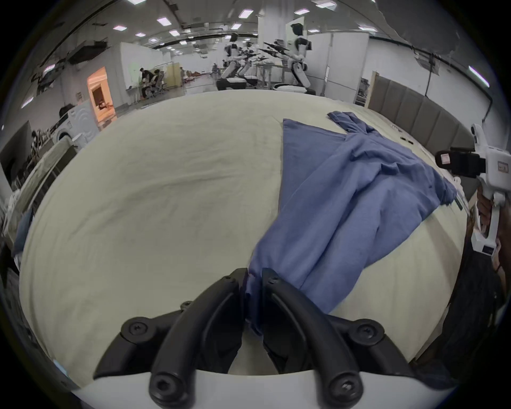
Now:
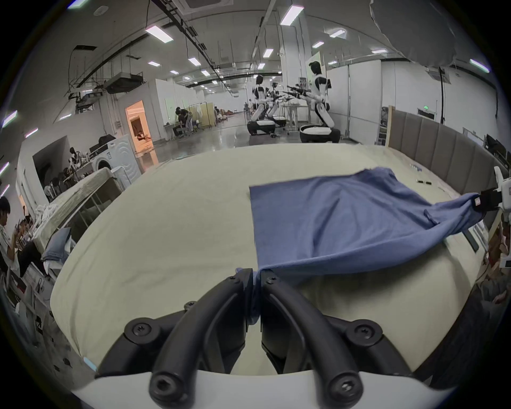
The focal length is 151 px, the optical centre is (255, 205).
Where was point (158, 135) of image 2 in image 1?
[120, 100]
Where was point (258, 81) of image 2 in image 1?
[231, 38]
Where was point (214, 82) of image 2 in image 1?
[182, 43]
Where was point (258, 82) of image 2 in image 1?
[231, 40]
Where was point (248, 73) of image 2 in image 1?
[220, 33]
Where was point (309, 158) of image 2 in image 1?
[291, 99]
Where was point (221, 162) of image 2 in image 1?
[191, 101]
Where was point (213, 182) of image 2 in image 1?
[184, 114]
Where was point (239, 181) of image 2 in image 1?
[215, 110]
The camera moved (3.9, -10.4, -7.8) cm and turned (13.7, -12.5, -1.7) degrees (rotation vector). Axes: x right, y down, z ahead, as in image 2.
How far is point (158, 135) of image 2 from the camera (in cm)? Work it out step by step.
Same point in image 1: (120, 100)
Lens distortion: too large to triangulate
Depth by eye: about 552.7 cm
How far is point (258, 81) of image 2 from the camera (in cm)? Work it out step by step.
Same point in image 1: (231, 38)
Lens distortion: too large to triangulate
Depth by eye: about 290.9 cm
